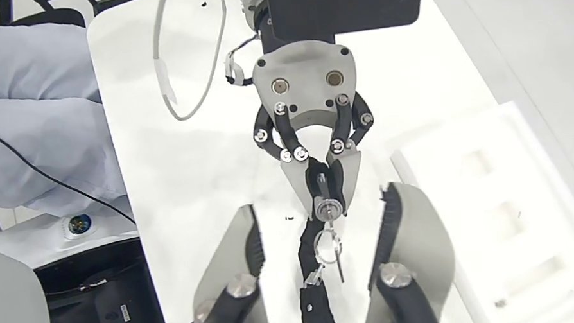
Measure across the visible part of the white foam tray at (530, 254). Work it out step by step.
Actual size ≈ 31.3 cm
Edges: (452, 121), (557, 322)
Size in pixels = sqrt((557 - 452)^2 + (322 - 121)^2) = 227 px
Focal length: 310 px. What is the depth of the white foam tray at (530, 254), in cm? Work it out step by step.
Distance from the camera = focal length * actual size / size in pixels = 310 * 31.3 / 227 = 42.7 cm
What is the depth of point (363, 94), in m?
0.498
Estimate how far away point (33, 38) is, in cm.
55.9
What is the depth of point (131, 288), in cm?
71.0
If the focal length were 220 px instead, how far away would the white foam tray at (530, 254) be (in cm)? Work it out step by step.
Distance from the camera = focal length * actual size / size in pixels = 220 * 31.3 / 227 = 30.3 cm
